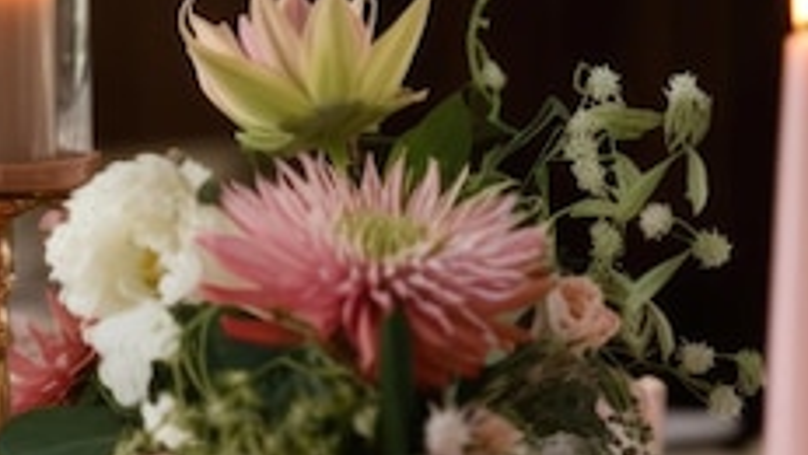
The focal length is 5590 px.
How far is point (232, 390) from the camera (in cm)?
181.9
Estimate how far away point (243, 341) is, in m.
1.833
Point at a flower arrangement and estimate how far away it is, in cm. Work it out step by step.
Pixel: (369, 253)
Edges: (5, 428), (704, 120)
Size in pixels = √((704 − 5)² + (428 − 120)²) = 764 px
Real size ≈ 25.6 cm
Distance from the camera = focal length × real size / size in pixels = 5590 × 25.6 / 764 = 187.3 cm
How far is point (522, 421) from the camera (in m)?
1.873
